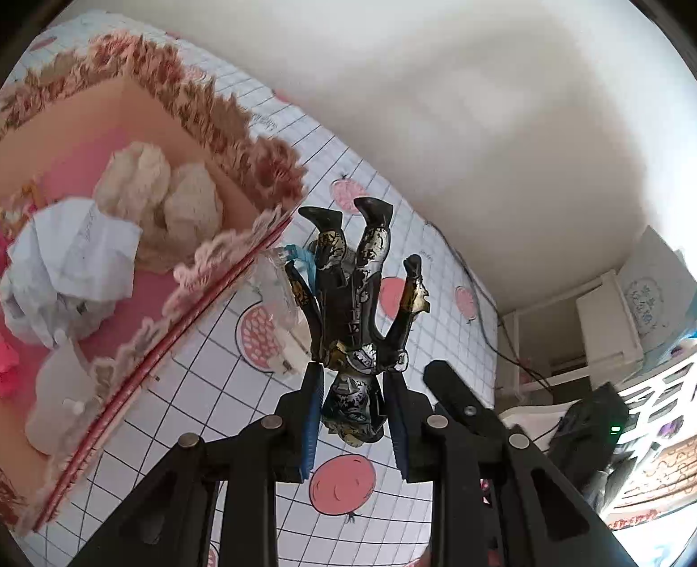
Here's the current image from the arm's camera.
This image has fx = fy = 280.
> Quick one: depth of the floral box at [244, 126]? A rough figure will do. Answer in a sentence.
The distance between the lens and the floral box at [244, 126] is 13cm.
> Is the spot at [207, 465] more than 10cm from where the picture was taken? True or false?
false
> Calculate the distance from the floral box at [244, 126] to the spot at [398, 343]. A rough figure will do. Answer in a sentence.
From the floral box at [244, 126] to the spot at [398, 343] it is 14cm.
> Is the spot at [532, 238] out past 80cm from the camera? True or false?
false
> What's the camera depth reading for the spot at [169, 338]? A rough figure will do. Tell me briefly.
The spot at [169, 338] lies at roughly 10cm from the camera.
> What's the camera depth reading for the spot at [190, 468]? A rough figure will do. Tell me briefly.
The spot at [190, 468] appears at a camera distance of 5cm.
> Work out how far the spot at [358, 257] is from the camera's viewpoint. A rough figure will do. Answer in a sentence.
Along the camera's viewing axis, the spot at [358, 257] is 10cm out.
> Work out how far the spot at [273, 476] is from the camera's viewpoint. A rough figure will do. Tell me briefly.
The scene depth at the spot at [273, 476] is 6cm.
